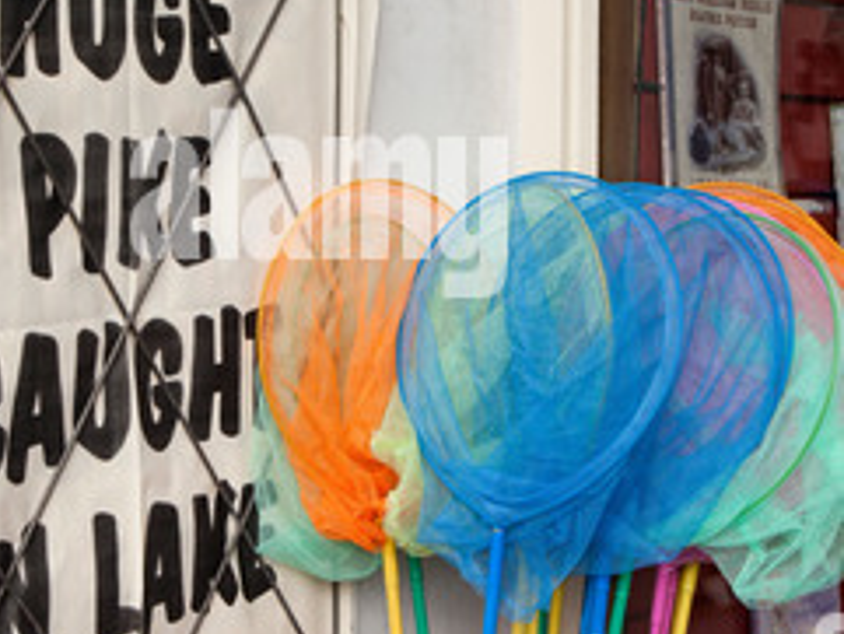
(1) How far away from the viewer does the white poster at 64,320 sit? I need it in metres.
Solution: 1.49 metres
(2) Need depth of the fishing net at 348,422 from the camera. I need it in metres.
Solution: 1.58 metres
(3) From the camera, how far is the metal wire strap at 96,267? I need it in metres.
Solution: 1.51 metres
